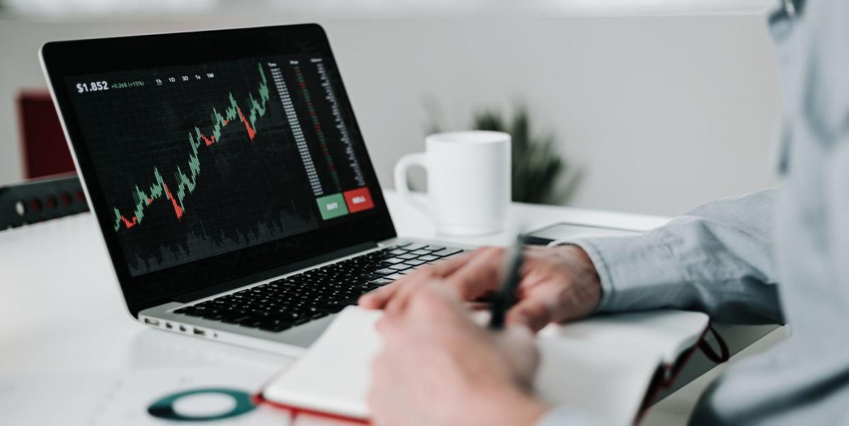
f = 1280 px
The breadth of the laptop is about 13.2in.
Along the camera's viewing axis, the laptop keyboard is 40.1in out.
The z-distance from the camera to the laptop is 43.3in.
